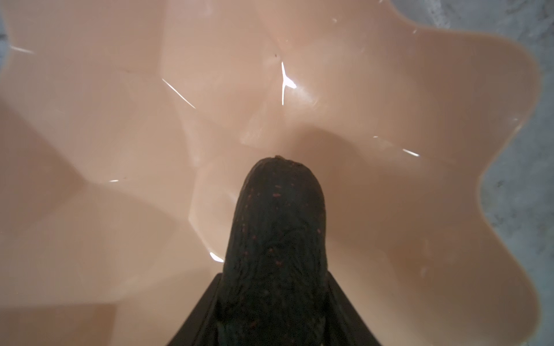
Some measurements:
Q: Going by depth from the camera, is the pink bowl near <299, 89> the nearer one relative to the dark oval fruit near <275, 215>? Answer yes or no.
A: no
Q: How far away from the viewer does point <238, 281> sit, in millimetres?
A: Depth: 69 mm.
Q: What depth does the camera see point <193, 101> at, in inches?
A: About 4 in from the camera.
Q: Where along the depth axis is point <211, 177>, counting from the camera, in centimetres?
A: About 12 cm from the camera.
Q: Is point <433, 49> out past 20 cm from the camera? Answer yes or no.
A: no
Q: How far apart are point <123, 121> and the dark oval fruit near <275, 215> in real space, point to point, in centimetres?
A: Straight line: 9 cm.
